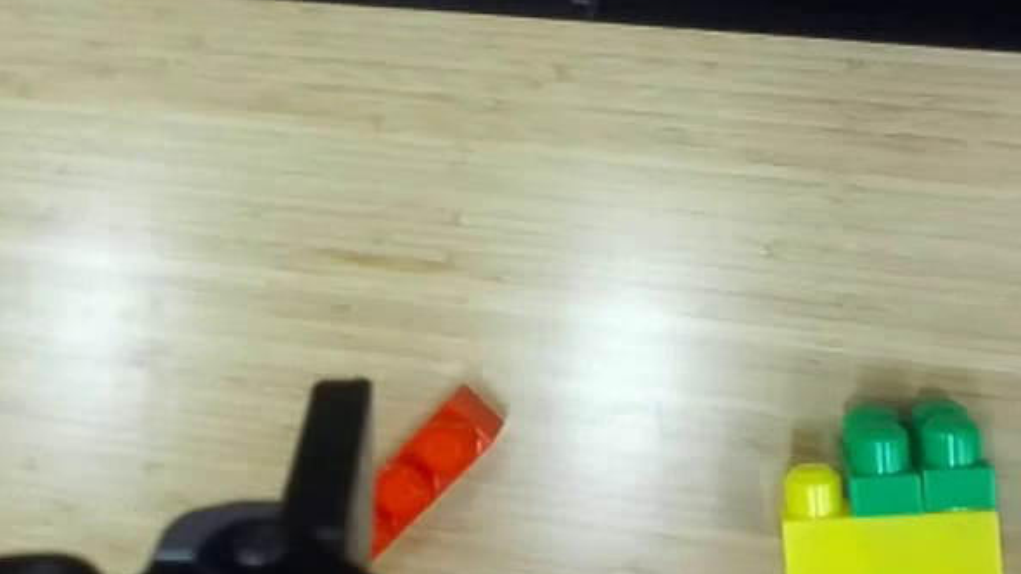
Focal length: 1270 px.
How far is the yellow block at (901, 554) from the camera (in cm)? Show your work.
Physical size ≈ 9.4 cm
Endpoints: (785, 559), (999, 550)
Apparent size = sqrt((999 - 785)^2 + (559 - 550)^2) = 214 px
Depth = focal length * physical size / apparent size = 1270 * 9.4 / 214 = 55.8 cm
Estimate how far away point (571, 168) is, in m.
0.65
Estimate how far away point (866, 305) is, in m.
0.63
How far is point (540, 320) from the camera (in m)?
0.66
